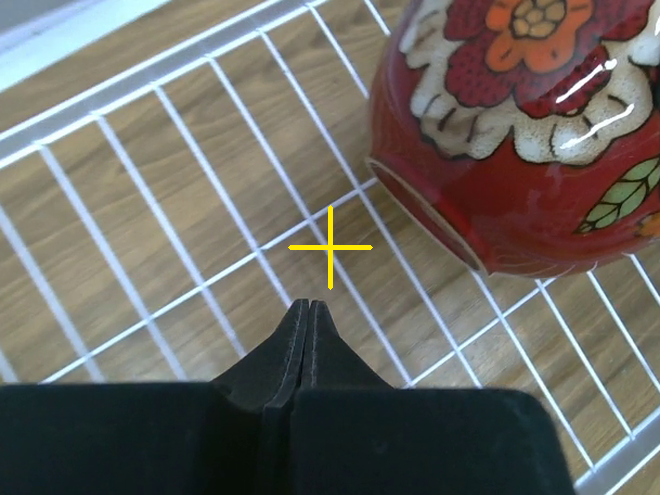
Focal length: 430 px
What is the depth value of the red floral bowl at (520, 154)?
10.3 centimeters
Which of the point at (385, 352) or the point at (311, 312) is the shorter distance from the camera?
the point at (311, 312)
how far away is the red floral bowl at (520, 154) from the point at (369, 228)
13.6 centimeters
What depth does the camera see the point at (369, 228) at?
23.6 centimeters
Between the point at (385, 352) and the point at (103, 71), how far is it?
21.1 centimeters
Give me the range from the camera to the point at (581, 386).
24.5 centimeters
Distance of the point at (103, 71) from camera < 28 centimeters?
yes
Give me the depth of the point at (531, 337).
24.4 centimeters
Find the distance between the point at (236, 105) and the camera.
23.2 centimeters
